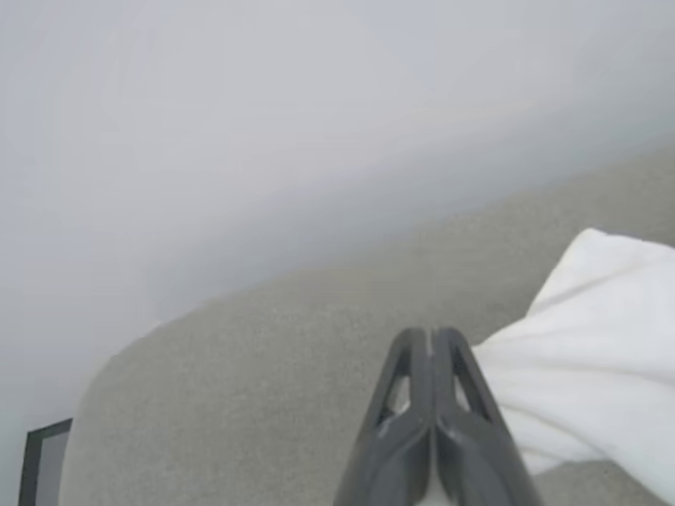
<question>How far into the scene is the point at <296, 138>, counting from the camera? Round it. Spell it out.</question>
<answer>Forty-six centimetres</answer>
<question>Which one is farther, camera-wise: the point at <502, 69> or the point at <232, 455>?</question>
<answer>The point at <502, 69></answer>
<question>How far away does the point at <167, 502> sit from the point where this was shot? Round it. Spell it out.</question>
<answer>Thirty-six centimetres</answer>
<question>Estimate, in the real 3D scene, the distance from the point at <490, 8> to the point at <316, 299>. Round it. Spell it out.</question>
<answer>Twenty-five centimetres</answer>
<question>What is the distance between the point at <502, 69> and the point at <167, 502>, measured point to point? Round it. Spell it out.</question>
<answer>Forty centimetres</answer>
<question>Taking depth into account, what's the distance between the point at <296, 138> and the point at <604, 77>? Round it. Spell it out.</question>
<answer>Twenty-seven centimetres</answer>
